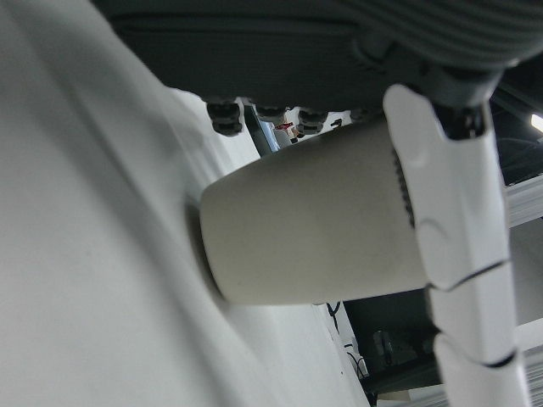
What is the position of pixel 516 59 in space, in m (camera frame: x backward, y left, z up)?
(-0.062, -0.038, 0.022)

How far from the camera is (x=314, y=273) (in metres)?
0.134

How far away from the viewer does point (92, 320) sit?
81mm

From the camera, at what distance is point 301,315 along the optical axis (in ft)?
1.228

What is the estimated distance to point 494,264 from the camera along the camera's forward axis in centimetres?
8.0

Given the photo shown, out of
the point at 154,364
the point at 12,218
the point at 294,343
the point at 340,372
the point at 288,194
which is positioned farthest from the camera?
the point at 340,372

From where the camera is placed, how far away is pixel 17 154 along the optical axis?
0.077 m

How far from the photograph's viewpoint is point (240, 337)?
6.75 inches

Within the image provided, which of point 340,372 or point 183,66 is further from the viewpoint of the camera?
point 340,372

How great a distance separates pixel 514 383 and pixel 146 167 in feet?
0.416

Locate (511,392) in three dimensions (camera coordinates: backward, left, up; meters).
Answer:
(-0.099, -0.061, -0.048)

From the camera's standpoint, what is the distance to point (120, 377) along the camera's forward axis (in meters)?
0.083

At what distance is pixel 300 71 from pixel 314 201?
5.1cm

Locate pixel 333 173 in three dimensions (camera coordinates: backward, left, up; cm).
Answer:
(-12.5, -1.9, 0.9)

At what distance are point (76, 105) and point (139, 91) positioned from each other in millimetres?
57

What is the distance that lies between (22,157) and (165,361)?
0.061 metres

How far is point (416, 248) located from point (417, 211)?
0.127ft

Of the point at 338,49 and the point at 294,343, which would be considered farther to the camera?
the point at 294,343

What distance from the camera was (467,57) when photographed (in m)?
0.060

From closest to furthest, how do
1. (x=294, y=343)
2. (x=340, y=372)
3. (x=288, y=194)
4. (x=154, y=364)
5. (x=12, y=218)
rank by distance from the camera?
1. (x=12, y=218)
2. (x=154, y=364)
3. (x=288, y=194)
4. (x=294, y=343)
5. (x=340, y=372)

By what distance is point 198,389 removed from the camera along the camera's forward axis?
0.116m

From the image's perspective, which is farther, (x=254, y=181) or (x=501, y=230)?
(x=254, y=181)

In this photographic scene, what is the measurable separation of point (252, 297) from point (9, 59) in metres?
0.107
